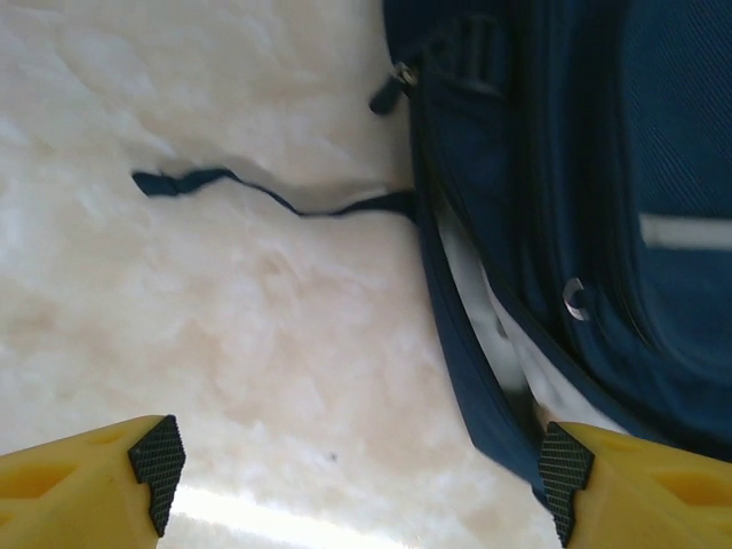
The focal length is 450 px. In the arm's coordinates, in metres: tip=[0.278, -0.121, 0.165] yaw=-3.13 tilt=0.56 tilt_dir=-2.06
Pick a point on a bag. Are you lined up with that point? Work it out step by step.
Bag: pixel (572, 172)
Spot straight below the gripper: (277, 351)
Gap right in the picture ≈ 0.099 m
Gap up in the picture ≈ 0.078 m
Picture right, in the arm's axes = (cos(yaw), sin(yaw)) = (cos(-3.13), sin(-3.13)) = (-1.000, -0.012)
Picture up, in the arm's axes = (-sin(yaw), cos(yaw)) = (0.012, -1.000)
Move = gap right × picture right + gap up × picture up = 0.099 × (-1.000, -0.012) + 0.078 × (0.012, -1.000) = (-0.098, -0.079) m
New position = tip + move = (0.278, -0.121) + (-0.098, -0.079) = (0.180, -0.200) m
Length of the move = √((-0.098)² + (-0.079)²) = 0.126 m
Lined up (within 0.02 m)? 0.126 ≥ 0.02, so no
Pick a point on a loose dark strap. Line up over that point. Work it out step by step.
Loose dark strap: pixel (204, 180)
Spot straight below the gripper: (277, 351)
Gap right in the picture ≈ -0.039 m
Gap up in the picture ≈ 0.089 m
Picture right, in the arm's axes = (cos(yaw), sin(yaw)) = (cos(-3.13), sin(-3.13)) = (-1.000, -0.012)
Picture up, in the arm's axes = (-sin(yaw), cos(yaw)) = (0.012, -1.000)
Move = gap right × picture right + gap up × picture up = -0.039 × (-1.000, -0.012) + 0.089 × (0.012, -1.000) = (0.040, -0.089) m
New position = tip + move = (0.278, -0.121) + (0.040, -0.089) = (0.318, -0.210) m
Length of the move = √(0.040² + (-0.089)²) = 0.098 m
Lined up before moving (within 0.02 m)? 0.098 ≥ 0.02, so no
